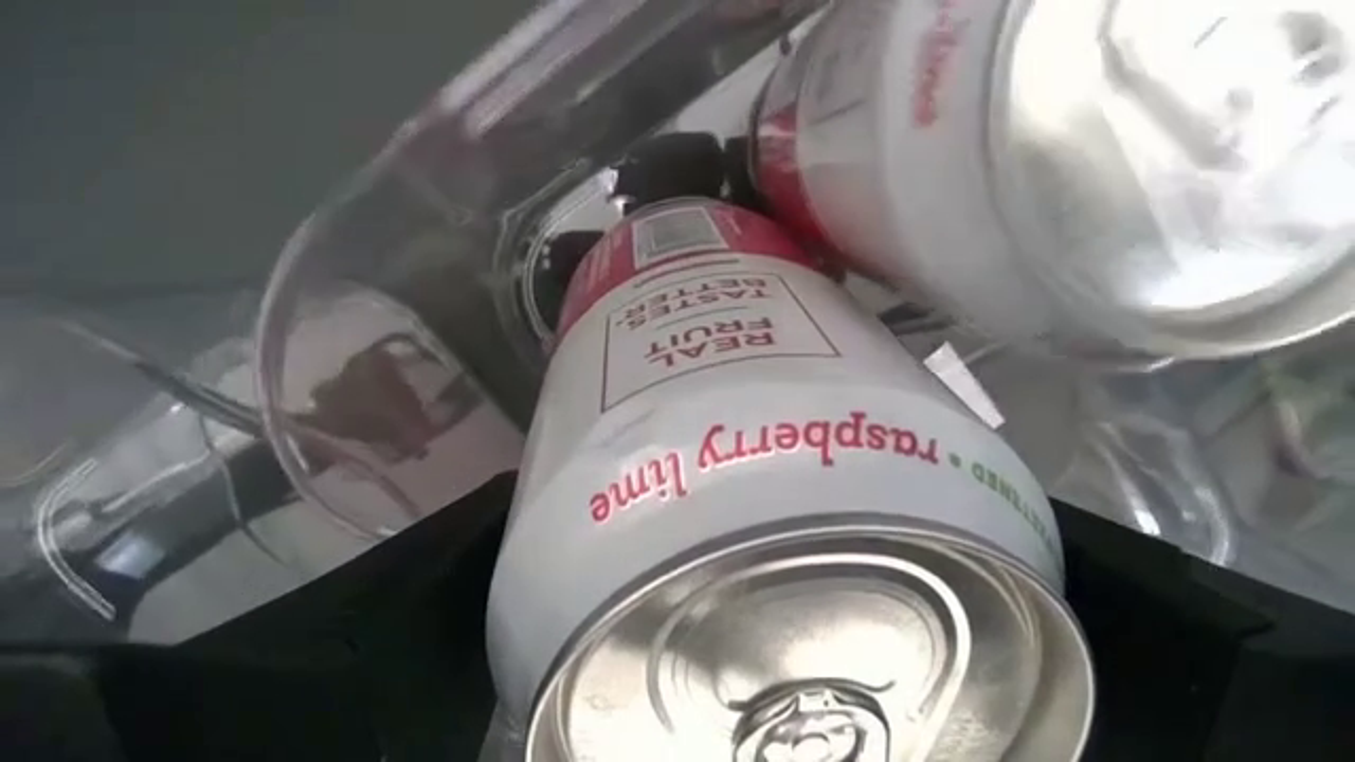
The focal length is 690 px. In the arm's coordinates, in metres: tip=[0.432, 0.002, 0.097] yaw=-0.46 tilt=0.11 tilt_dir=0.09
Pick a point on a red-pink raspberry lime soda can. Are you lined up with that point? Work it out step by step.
Red-pink raspberry lime soda can: pixel (765, 509)
Spot straight below the gripper: (747, 507)
Offset right in the image ≈ -0.007 m (as if seen from straight overhead; perspective puts the point's pixel right of the landing spot)
Offset up in the image ≈ 0.022 m
Image right, in the arm's axes = (cos(yaw), sin(yaw)) = (cos(-0.46), sin(-0.46)) = (0.896, -0.444)
Image up, in the arm's axes = (-sin(yaw), cos(yaw)) = (0.444, 0.896)
Move = offset right × image right + offset up × image up = -0.007 × (0.896, -0.444) + 0.022 × (0.444, 0.896) = (0.003, 0.023) m
Goal = tip + move = (0.432, 0.002) + (0.003, 0.023) = (0.435, 0.025) m
Length of the move = √(0.003² + 0.023²) = 0.023 m
Lined up (within 0.02 m)? 0.023 ≥ 0.02, so no
